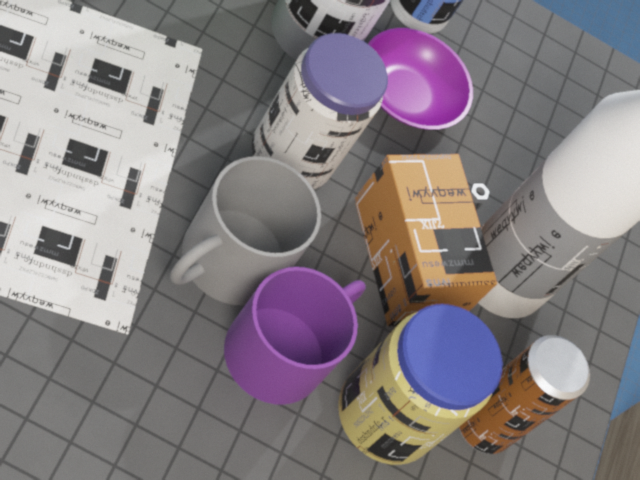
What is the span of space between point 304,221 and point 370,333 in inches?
4.67

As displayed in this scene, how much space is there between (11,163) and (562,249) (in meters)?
0.454

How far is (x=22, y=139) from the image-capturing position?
1.121 metres

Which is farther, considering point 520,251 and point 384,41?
point 384,41

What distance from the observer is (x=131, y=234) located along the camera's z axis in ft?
3.660

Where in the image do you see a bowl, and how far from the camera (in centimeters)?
[422,79], 130.3 centimeters

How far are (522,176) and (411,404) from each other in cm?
36.4

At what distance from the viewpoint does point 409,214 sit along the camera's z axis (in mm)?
1128

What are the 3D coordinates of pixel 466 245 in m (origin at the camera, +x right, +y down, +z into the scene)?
(0.122, 0.005, 1.134)

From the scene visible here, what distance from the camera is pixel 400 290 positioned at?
1137mm

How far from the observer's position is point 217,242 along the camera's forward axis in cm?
105.0

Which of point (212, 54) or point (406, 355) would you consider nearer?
point (406, 355)

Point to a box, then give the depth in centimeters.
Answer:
(423, 235), 112.3 centimeters

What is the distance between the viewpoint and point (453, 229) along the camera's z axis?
44.78 inches

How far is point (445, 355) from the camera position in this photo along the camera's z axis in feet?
3.312

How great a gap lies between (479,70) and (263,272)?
0.388 metres

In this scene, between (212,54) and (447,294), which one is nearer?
(447,294)

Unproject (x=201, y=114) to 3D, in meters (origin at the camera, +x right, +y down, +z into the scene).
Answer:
(-0.104, -0.111, 1.197)

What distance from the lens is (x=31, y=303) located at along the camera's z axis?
105.6 cm
